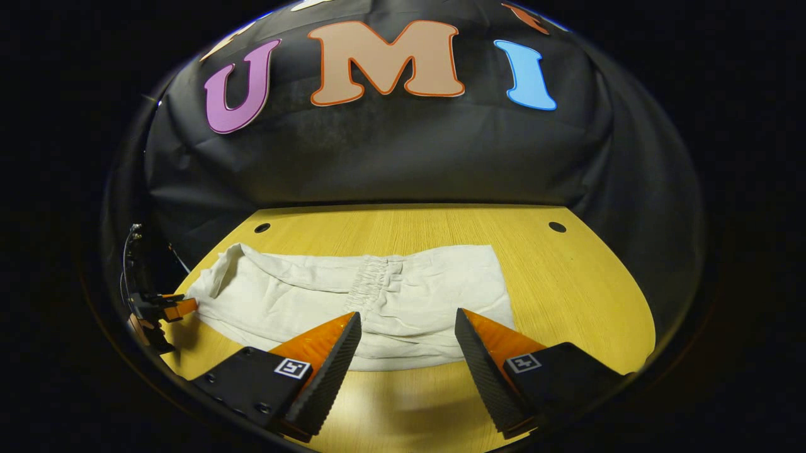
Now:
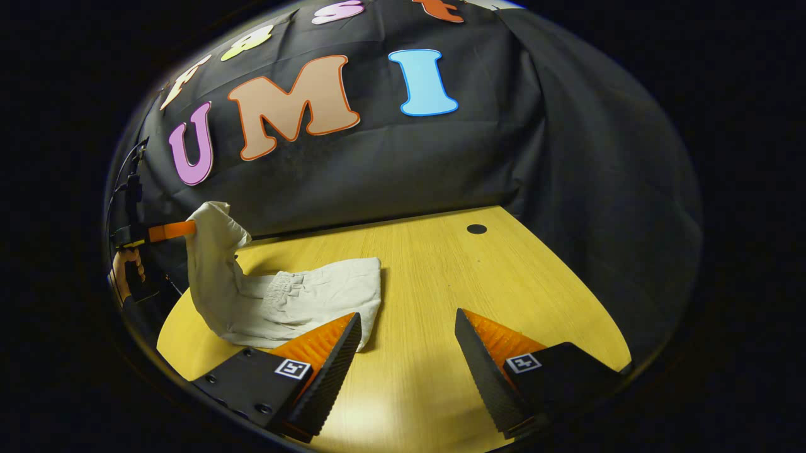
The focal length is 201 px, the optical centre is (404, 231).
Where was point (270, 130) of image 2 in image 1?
[358, 77]
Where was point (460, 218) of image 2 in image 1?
[538, 213]
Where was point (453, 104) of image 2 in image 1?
[552, 104]
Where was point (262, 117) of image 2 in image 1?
[351, 60]
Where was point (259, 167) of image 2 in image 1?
[329, 118]
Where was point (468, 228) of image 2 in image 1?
[550, 224]
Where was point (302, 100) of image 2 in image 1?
[405, 55]
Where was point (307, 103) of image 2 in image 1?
[411, 59]
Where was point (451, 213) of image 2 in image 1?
[527, 207]
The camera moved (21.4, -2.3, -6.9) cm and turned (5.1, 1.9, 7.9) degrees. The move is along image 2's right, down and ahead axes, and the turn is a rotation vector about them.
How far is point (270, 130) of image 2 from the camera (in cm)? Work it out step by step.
In image 1: (358, 77)
Lens distortion: too large to triangulate
Estimated depth ≈ 42.3 cm
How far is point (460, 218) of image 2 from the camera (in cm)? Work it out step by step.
In image 1: (538, 213)
Lens distortion: too large to triangulate
Estimated depth ≈ 60.4 cm
